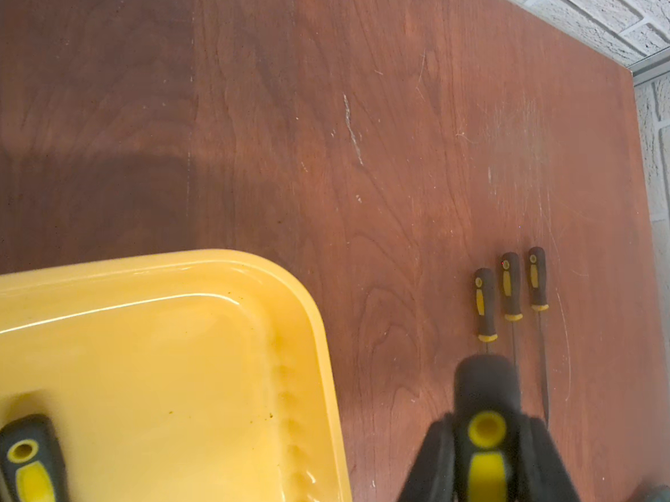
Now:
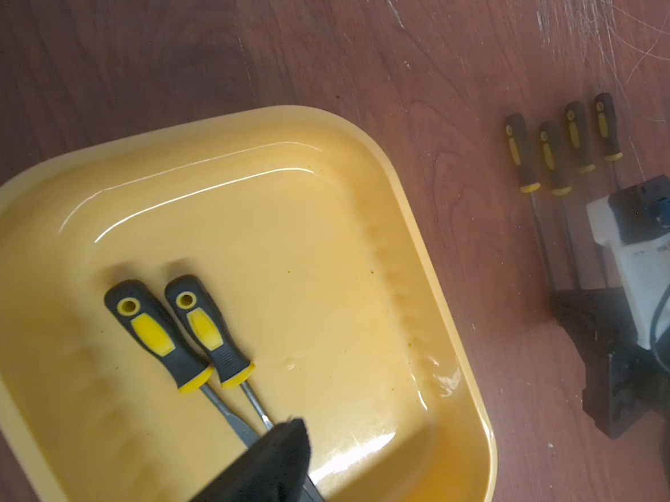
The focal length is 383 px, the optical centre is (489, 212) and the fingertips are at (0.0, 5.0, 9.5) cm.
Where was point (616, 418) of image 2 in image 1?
out of view
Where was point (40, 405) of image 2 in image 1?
out of view
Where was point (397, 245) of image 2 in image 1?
[305, 393]
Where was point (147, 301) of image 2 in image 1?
out of view
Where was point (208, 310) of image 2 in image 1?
[48, 465]
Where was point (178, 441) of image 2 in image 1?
out of view
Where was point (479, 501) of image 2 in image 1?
out of view
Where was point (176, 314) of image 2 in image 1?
[2, 469]
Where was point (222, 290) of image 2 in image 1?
[74, 433]
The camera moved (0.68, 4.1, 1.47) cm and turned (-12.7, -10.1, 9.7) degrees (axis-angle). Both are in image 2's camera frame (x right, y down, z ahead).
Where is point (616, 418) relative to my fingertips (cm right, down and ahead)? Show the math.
In image 1: out of view, so can't triangulate
Depth ≈ 25.8 cm
Right of the camera ≈ 8.6 cm
Down from the camera ≈ 13.1 cm
From the fingertips = (right, down, depth) − fingertips = (8.6, 13.1, 25.8) − (0.0, 5.0, 9.5) = (8.6, 8.1, 16.3) cm
Between the fingers? no
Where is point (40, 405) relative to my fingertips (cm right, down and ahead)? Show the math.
In image 1: out of view, so can't triangulate
Depth ≈ 15.0 cm
Right of the camera ≈ -17.7 cm
Down from the camera ≈ 7.1 cm
From the fingertips = (right, down, depth) − fingertips = (-17.7, 7.1, 15.0) − (0.0, 5.0, 9.5) = (-17.7, 2.1, 5.5) cm
Between the fingers? no
